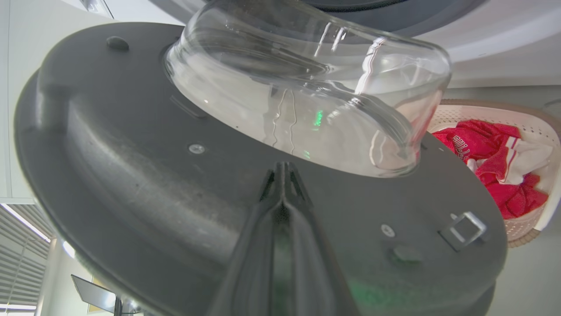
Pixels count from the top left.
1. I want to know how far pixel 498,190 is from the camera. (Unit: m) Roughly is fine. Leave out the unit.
0.41
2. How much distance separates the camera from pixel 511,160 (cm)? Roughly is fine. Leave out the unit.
41
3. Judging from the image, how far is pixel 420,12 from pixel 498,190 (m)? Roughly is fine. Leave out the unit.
0.39
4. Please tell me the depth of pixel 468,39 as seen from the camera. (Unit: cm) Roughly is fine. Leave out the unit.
28
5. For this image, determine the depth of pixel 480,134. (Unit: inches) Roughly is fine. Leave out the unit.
18
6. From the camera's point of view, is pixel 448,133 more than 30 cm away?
Yes.
